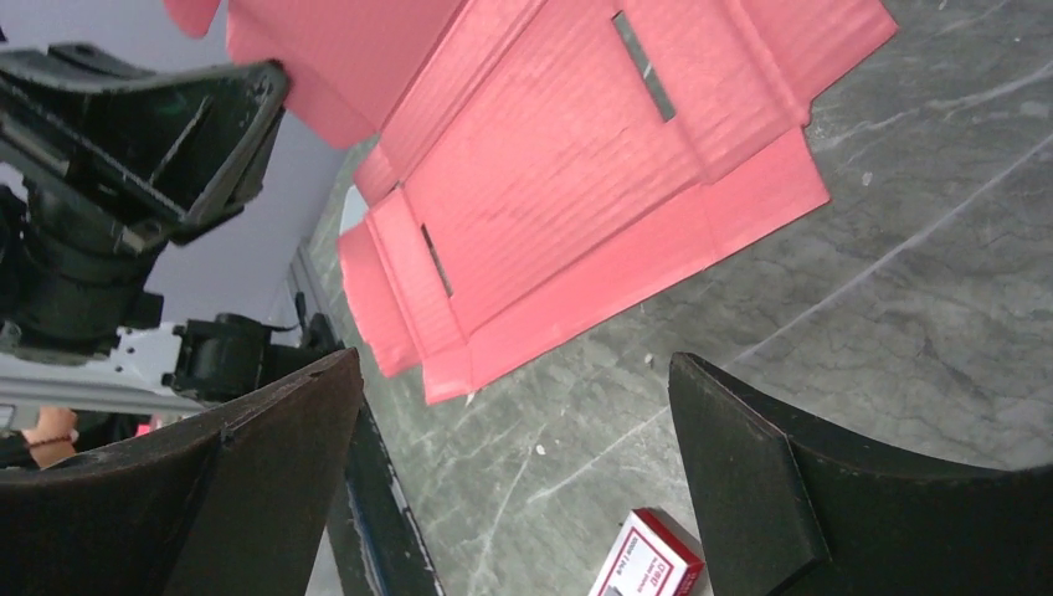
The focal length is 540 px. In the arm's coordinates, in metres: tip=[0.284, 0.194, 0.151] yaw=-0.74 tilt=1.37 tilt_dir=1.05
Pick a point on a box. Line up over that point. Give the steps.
Box: at (652, 565)
Where the gripper would land: (763, 422)
Error right in the image ≈ -0.055 m
Error up in the image ≈ -0.058 m
Image right, in the arm's axes = (cos(yaw), sin(yaw)) = (cos(-0.74), sin(-0.74)) = (0.738, -0.674)
Image up, in the arm's axes = (-sin(yaw), cos(yaw)) = (0.674, 0.738)
Move = error right × image right + error up × image up = -0.055 × (0.738, -0.674) + (-0.058) × (0.674, 0.738) = (-0.080, -0.006) m
Target = tip + move = (0.284, 0.194) + (-0.080, -0.006) = (0.204, 0.188) m
Distance to move = √((-0.080)² + (-0.006)²) = 0.080 m
Lined up to begin with (within 0.02 m)? 0.080 ≥ 0.02, so no
